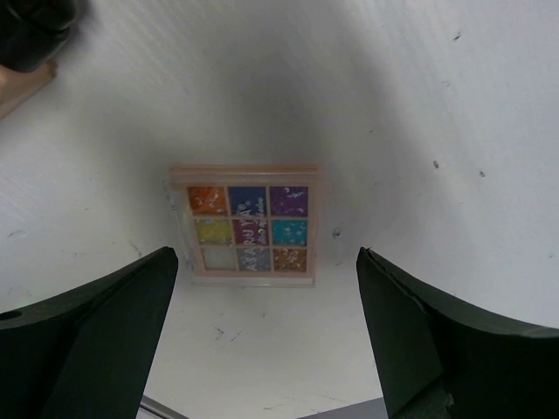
Question: How far in front of the tool tip does the brown eyeshadow palette sit along the approach axis, ignoring sideways offset in cm? Answer in a sentence.
Answer: The approach-axis offset between the TCP and the brown eyeshadow palette is 2.4 centimeters.

Question: How far in front of the tool tip does the bottle sit along the approach axis, ignoring sideways offset in cm? Answer in a sentence.
Answer: The approach-axis offset between the TCP and the bottle is 2.7 centimeters.

Question: How far to the left or right of where the gripper is pointing is the bottle in cm? Answer in a sentence.
Answer: The lateral offset of the bottle from the gripper fingertips is 6.8 centimeters left.

Question: how far left-right is the brown eyeshadow palette relative to the hand
Answer in cm. Answer in a sentence.
Answer: To line the gripper up with the brown eyeshadow palette, it needs to move 1.0 centimeters left.

